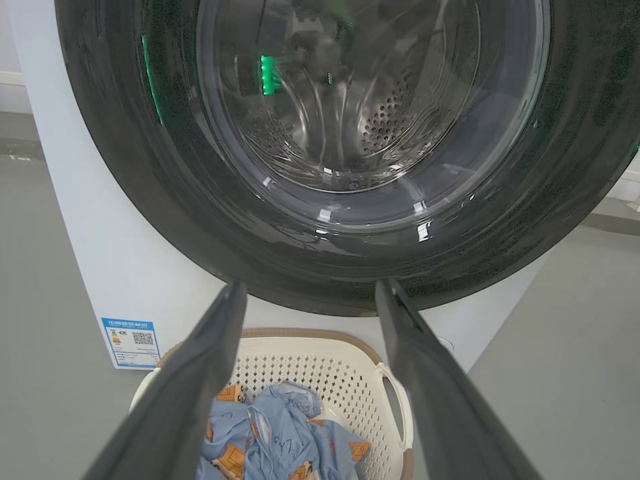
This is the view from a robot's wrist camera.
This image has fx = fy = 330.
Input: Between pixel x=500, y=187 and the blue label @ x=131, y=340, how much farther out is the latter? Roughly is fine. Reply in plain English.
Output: Estimated 0.12 m.
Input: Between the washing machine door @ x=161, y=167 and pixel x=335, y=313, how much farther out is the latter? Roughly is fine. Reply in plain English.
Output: Estimated 0.10 m.
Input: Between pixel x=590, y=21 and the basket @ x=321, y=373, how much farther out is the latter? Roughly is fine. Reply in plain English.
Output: Estimated 0.25 m.
